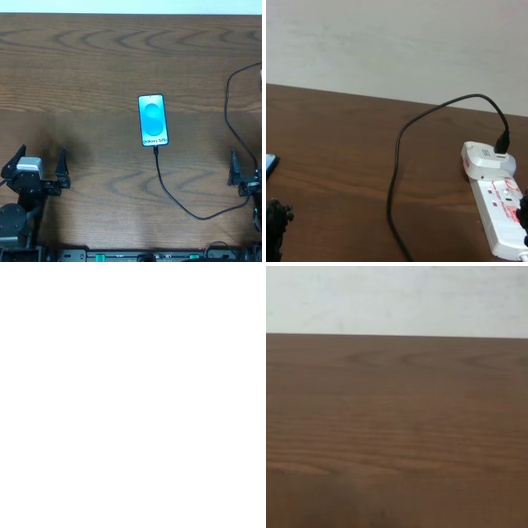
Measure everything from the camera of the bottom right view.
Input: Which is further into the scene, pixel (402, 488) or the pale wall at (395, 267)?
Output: pale wall at (395, 267)
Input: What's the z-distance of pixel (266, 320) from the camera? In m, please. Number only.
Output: 0.590
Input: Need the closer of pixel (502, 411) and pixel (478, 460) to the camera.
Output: pixel (478, 460)
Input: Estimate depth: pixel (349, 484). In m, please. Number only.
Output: 0.313
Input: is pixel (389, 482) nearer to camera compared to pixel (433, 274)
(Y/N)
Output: Y
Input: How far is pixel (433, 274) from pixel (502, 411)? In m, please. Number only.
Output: 0.283
